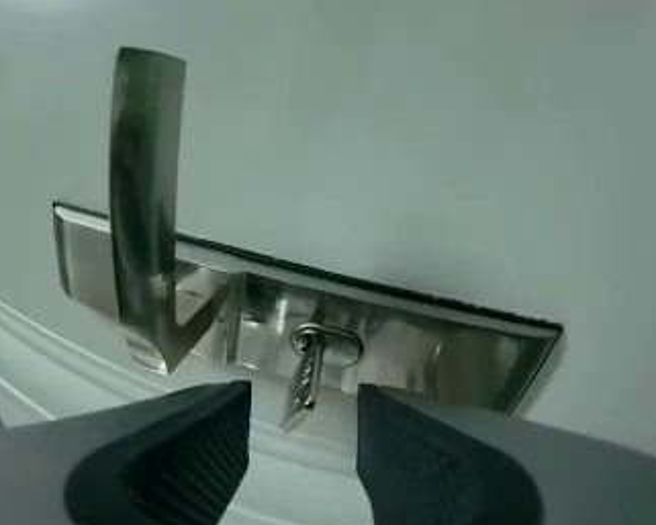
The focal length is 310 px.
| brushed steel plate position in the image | (473, 358) |
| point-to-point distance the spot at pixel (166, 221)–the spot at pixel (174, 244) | 1.3 cm |
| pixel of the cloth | not visible |
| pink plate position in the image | not in the image |
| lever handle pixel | (148, 199) |
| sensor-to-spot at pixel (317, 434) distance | 21.4 cm |
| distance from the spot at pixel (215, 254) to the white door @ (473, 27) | 17.4 cm |
